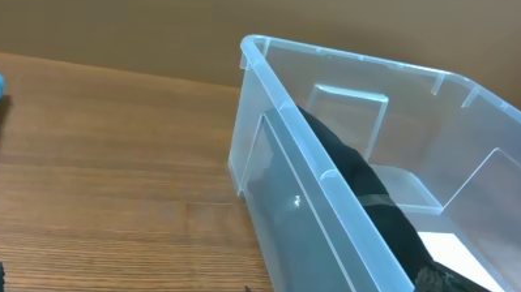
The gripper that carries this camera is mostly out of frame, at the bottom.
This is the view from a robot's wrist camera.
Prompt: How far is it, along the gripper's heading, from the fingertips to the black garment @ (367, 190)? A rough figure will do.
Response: 21 cm

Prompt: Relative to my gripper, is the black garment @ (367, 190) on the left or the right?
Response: right

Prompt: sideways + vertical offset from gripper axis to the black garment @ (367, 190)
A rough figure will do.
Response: 12 cm to the right; 11 cm down

